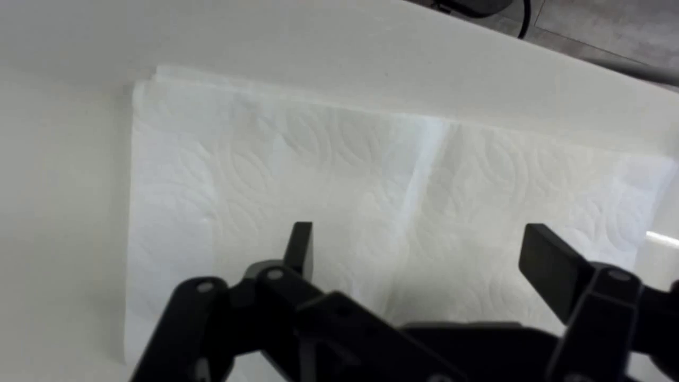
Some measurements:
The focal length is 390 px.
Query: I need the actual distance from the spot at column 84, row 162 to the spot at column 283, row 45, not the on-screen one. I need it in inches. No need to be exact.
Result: 5 in
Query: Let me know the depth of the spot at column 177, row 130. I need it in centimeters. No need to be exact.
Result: 21 cm
